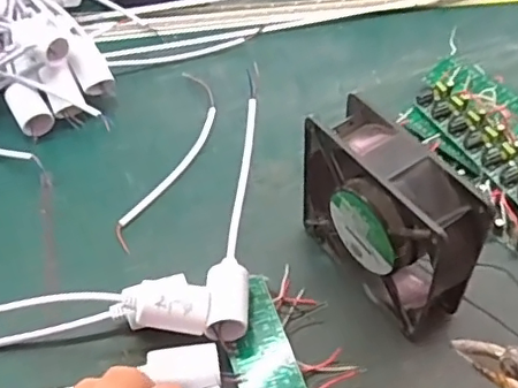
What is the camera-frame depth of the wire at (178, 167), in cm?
54.3
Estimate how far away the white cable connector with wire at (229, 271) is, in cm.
47.2
